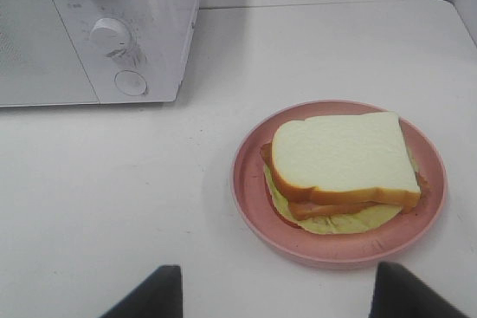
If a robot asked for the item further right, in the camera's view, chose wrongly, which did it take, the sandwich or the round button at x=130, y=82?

the round button

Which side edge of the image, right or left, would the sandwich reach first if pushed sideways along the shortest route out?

right

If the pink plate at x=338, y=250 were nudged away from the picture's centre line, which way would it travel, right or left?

right

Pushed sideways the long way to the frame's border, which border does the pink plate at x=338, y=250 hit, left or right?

left

